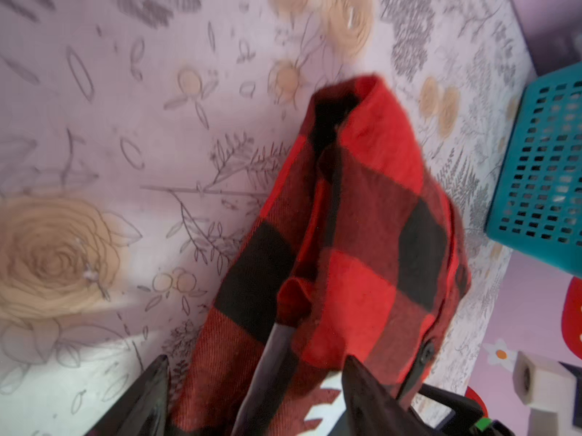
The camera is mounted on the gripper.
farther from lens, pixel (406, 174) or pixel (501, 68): Pixel (501, 68)
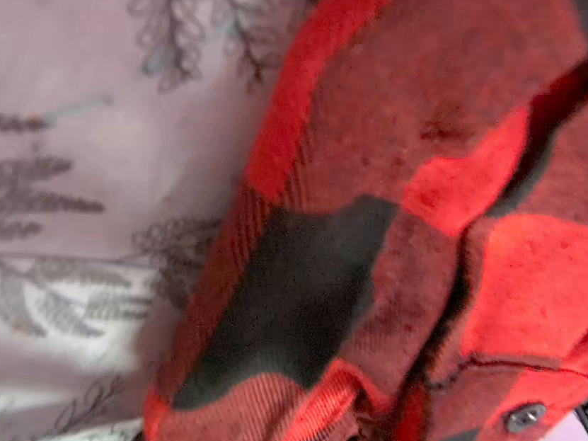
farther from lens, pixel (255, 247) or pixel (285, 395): Pixel (285, 395)
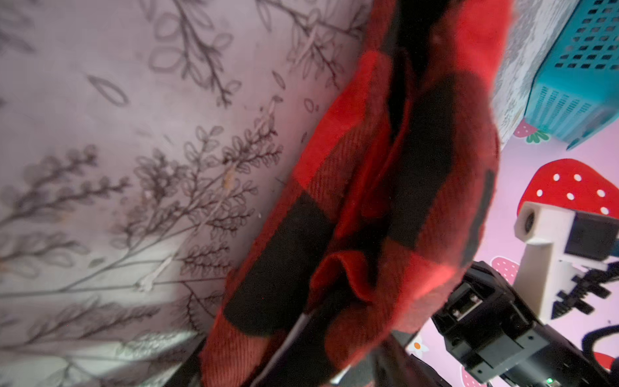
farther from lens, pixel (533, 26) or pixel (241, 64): Pixel (533, 26)
